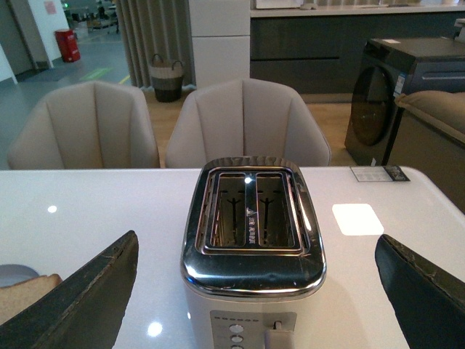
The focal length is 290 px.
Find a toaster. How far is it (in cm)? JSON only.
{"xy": [254, 262], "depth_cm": 27.9}
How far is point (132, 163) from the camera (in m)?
0.952
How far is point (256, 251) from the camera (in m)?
0.291
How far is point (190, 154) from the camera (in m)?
0.866
